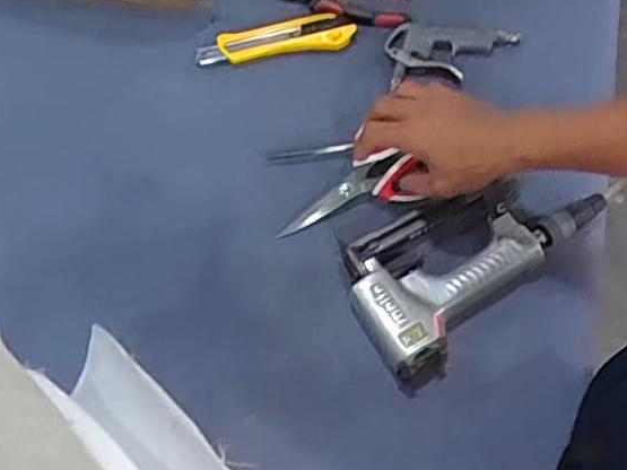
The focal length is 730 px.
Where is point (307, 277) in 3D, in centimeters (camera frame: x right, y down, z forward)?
(-0.5, 3.9, 66.7)

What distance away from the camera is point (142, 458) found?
1.430 feet

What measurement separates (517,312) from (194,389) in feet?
0.966

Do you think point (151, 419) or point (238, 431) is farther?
point (238, 431)

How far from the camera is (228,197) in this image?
693 millimetres

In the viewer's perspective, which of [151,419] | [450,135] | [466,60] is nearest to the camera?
[151,419]

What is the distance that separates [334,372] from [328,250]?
113 millimetres

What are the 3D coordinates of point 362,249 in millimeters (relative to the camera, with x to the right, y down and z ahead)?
(43, 13, 644)

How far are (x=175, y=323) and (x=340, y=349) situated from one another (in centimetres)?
14.8

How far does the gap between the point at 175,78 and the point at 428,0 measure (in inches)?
10.74

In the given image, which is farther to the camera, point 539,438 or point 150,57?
point 150,57

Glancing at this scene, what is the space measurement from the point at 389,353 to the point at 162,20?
0.404m

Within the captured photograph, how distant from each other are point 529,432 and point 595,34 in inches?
18.06

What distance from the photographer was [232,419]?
24.09 inches

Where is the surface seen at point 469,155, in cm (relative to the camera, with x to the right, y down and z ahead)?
(12.3, -6.3, 57.2)

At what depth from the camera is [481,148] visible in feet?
1.862

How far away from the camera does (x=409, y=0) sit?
0.742 m

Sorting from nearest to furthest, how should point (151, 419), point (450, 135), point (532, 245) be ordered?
point (151, 419) → point (450, 135) → point (532, 245)

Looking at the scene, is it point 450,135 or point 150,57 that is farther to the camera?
point 150,57

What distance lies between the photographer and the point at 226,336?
64.6 centimetres

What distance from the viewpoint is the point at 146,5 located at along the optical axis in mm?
765

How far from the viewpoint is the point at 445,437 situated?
608 millimetres

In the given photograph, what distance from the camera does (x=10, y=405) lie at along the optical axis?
436mm
